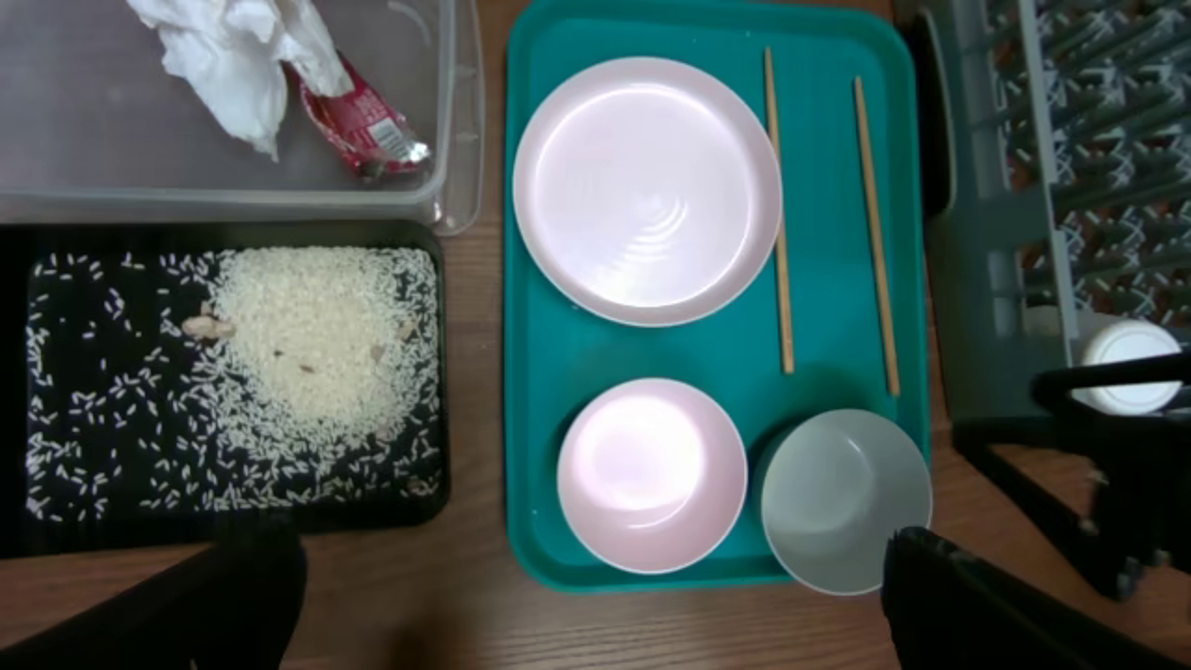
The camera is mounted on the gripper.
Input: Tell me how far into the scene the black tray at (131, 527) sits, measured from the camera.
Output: 37.0 centimeters.
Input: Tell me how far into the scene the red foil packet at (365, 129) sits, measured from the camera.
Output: 39.2 centimeters.
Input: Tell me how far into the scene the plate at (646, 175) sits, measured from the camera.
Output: 42.7 centimeters.
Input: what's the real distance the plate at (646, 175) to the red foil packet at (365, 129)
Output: 19.0 centimeters.
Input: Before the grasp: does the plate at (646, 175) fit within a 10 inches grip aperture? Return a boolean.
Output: True
